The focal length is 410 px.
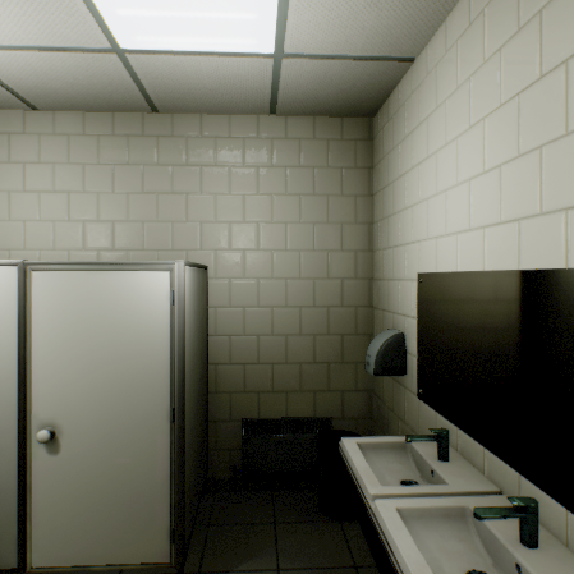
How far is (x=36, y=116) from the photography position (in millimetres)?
3433

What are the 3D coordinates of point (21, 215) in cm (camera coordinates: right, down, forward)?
(-228, -62, 344)

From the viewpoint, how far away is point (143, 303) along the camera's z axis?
2374mm

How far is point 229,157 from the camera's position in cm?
356

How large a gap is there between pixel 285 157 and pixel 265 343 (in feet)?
5.42

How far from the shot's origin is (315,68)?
2.75m

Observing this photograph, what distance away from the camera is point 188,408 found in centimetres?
259

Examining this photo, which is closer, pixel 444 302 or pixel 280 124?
pixel 444 302

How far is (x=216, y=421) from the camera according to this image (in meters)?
3.61

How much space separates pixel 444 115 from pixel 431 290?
990 mm

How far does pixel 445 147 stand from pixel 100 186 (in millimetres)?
2780

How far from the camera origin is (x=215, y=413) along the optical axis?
11.8ft

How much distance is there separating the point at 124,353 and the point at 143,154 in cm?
194

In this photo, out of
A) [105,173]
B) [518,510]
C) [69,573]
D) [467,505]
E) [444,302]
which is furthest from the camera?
[105,173]

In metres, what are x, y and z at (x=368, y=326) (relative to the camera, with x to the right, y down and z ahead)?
(0.73, 0.35, 3.69)

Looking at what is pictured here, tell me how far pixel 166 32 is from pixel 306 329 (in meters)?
2.44

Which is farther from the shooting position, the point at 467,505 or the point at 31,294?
the point at 31,294

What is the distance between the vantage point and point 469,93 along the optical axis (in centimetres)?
199

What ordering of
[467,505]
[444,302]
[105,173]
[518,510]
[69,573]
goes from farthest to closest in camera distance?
[105,173]
[69,573]
[444,302]
[467,505]
[518,510]

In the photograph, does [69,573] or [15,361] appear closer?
[15,361]

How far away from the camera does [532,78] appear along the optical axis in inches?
60.8

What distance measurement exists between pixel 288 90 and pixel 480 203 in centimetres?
183

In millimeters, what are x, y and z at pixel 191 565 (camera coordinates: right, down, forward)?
(-626, 1806, 2689)
